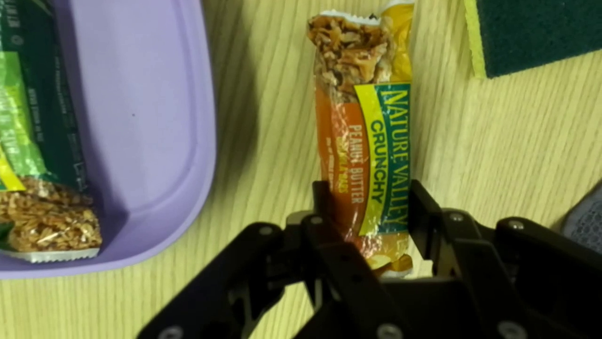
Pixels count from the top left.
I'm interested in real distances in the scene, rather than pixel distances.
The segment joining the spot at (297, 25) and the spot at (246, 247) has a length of 11.0 cm.
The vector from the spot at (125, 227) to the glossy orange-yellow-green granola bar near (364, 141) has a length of 13.4 cm.
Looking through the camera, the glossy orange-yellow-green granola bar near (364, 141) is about 14.3 cm away.
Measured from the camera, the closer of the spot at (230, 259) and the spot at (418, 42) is the spot at (230, 259).
